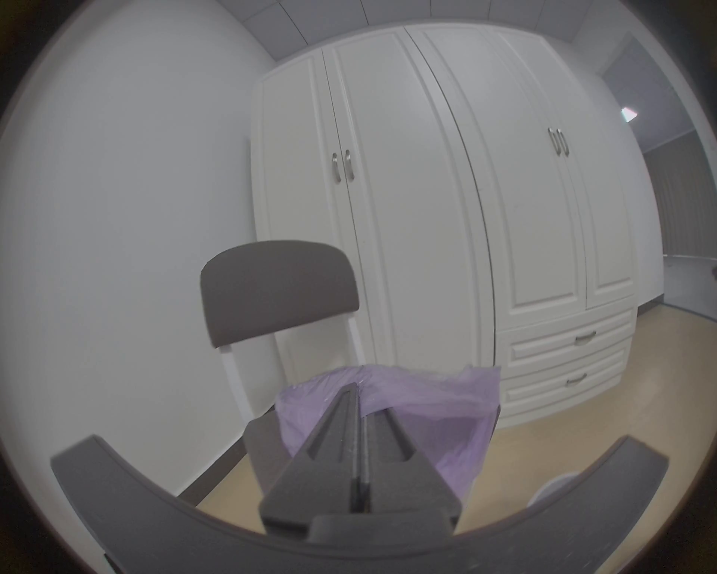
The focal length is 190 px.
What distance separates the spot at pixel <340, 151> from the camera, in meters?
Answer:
0.574 meters
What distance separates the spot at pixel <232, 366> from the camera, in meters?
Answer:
0.338 meters
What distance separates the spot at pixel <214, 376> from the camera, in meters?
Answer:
0.626 meters
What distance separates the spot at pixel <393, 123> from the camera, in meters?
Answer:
0.519 meters
